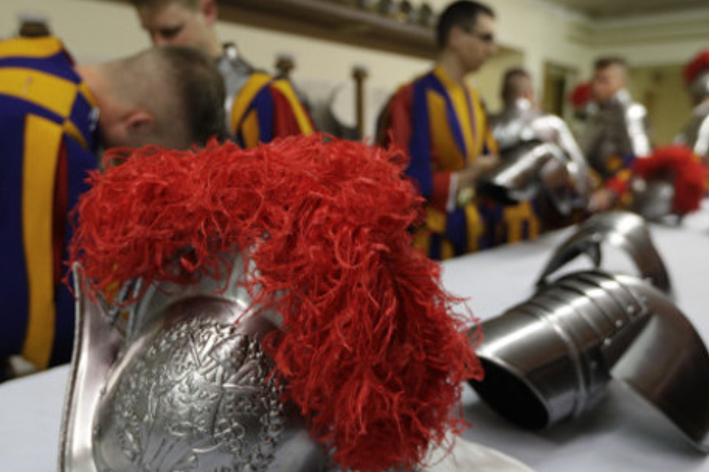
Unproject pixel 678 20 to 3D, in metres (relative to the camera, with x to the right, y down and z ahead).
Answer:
(3.83, -2.54, 7.11)

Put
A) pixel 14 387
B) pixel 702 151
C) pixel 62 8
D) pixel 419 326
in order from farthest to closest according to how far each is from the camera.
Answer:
pixel 702 151, pixel 62 8, pixel 14 387, pixel 419 326

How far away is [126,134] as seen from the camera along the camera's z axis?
1004 millimetres

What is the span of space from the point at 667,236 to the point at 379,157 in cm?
203

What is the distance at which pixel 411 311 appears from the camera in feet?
1.58

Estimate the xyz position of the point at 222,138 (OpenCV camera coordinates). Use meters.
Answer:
(-0.26, -0.19, 1.08)

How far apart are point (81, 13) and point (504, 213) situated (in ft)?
6.75

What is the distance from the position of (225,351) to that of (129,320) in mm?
152

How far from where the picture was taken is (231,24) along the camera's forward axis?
3.10 meters

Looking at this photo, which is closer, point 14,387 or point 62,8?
point 14,387

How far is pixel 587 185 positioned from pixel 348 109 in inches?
75.3

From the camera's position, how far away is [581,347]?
71 cm

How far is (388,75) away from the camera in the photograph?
14.5 feet

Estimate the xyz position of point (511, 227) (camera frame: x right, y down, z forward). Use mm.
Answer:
(616, -31, 2282)

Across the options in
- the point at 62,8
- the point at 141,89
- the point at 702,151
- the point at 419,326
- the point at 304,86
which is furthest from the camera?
the point at 702,151

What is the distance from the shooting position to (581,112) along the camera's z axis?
426 cm

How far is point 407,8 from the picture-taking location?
3.87m

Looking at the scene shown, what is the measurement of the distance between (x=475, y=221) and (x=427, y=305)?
1711 millimetres

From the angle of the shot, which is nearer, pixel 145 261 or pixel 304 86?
pixel 145 261

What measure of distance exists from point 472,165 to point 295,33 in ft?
6.16

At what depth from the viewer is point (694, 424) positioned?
67 cm

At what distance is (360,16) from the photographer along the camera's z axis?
11.2 ft

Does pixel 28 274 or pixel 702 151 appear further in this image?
pixel 702 151
